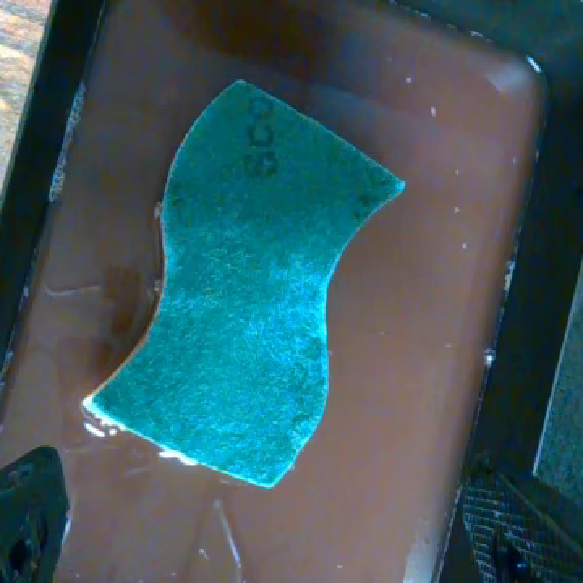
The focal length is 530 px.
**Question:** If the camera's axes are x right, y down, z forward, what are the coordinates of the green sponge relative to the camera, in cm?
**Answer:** (0.2, -3.3, 16.7)

